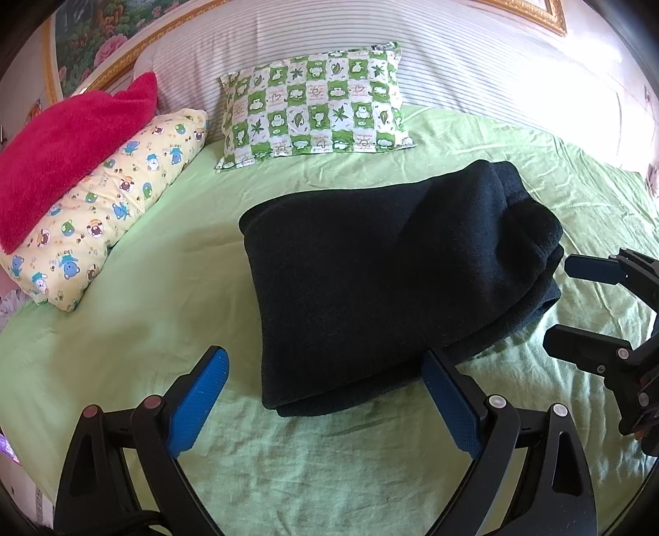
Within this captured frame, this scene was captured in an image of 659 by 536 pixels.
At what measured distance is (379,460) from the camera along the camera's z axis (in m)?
0.118

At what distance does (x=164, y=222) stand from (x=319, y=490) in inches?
15.38

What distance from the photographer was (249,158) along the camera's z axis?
0.410 m

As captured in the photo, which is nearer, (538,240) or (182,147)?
(538,240)

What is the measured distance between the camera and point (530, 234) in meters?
0.138

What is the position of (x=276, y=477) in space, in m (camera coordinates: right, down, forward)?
(-0.028, 0.119, 0.115)

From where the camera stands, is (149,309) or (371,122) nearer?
(149,309)

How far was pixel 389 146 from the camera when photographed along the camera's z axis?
39.0cm

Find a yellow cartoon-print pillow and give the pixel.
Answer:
(111, 198)

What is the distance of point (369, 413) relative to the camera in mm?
141

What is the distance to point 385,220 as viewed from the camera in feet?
0.542

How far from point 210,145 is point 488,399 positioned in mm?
619

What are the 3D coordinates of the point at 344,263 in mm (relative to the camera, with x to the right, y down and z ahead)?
(12, -8, 148)

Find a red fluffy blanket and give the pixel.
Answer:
[66, 139]

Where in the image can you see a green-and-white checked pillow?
(312, 107)

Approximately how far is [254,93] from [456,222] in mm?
421

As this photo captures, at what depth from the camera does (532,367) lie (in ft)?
0.455

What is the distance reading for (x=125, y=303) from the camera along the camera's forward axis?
227 mm

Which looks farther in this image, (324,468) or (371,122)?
(371,122)

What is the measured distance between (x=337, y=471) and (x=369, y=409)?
4.5cm
